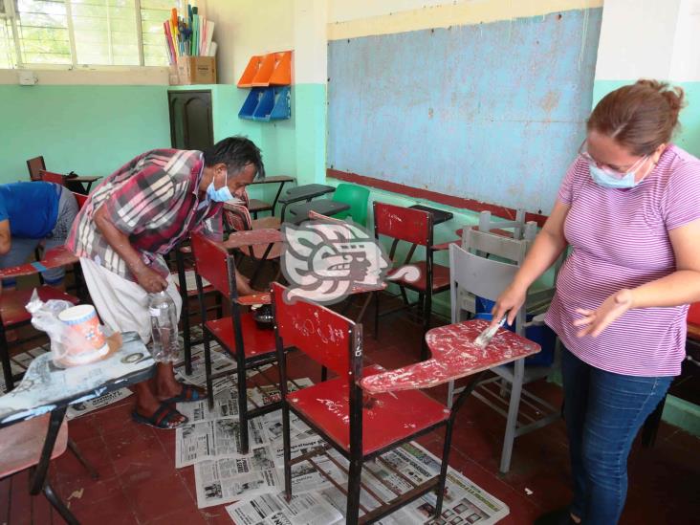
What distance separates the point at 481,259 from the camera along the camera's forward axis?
183 cm

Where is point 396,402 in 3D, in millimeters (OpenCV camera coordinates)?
(150, 452, 1643)

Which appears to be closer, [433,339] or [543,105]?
[433,339]

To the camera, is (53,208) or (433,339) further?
(53,208)

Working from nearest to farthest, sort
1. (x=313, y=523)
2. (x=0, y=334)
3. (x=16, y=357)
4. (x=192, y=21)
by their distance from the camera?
1. (x=313, y=523)
2. (x=0, y=334)
3. (x=16, y=357)
4. (x=192, y=21)

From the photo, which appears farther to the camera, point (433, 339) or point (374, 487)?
point (374, 487)

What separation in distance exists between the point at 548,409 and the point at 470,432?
422mm

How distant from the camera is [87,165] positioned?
222 inches

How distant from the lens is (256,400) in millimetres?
2438

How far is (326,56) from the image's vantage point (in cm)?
403

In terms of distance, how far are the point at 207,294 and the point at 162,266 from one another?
0.71 meters

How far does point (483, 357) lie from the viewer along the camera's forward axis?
1.35 m

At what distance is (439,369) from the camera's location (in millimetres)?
1276

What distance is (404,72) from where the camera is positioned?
3.38 metres

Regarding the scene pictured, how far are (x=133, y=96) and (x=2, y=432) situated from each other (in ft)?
16.6

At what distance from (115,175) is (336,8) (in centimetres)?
256

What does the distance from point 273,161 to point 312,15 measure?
4.96 ft

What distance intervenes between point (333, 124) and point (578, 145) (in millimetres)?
2126

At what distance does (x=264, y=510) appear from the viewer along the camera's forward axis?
1.76m

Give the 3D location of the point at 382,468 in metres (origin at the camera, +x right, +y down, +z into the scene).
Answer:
(0.13, 0.80, 1.97)

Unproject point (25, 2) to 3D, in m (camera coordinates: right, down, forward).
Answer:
(-3.38, -2.71, 5.28)

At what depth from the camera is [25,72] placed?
16.6ft

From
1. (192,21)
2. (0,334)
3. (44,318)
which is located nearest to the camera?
(44,318)
